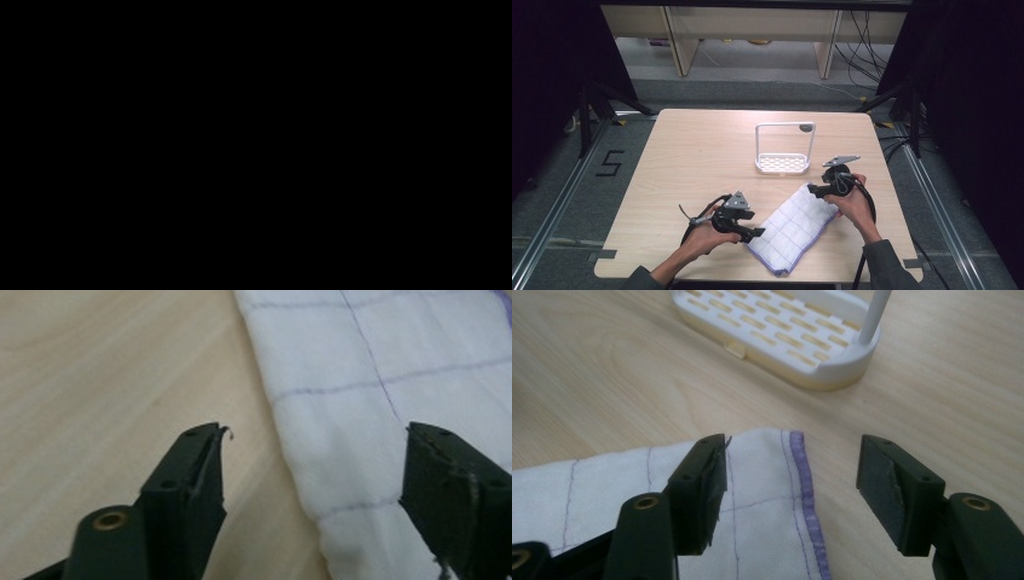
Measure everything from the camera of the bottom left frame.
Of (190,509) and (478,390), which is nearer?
(190,509)

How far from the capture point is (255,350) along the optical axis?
0.161 m

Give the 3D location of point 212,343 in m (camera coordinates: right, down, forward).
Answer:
(-0.019, -0.040, 0.160)

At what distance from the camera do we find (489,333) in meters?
0.181

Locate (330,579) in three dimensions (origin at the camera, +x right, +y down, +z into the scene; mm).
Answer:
(25, 48, 123)

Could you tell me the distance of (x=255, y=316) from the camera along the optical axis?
168 mm

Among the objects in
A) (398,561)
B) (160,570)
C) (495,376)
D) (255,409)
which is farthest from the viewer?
(495,376)

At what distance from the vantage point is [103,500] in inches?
5.01

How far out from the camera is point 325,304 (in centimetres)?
17.7

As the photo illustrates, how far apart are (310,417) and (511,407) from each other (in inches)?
3.83

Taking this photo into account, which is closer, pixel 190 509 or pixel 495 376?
pixel 190 509

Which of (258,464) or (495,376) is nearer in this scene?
(258,464)

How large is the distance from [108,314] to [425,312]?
0.153 metres

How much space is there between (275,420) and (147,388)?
52 millimetres

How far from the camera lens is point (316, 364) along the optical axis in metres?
0.161

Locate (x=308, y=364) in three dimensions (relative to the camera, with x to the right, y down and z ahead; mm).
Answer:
(23, -31, 160)

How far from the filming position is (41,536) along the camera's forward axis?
121mm

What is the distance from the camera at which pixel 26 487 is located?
0.127 meters

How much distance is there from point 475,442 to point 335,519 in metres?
0.073

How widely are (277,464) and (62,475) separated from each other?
7.4 cm

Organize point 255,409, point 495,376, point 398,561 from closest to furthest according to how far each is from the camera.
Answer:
point 398,561 < point 255,409 < point 495,376

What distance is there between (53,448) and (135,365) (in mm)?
43

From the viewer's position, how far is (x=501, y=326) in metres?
0.184
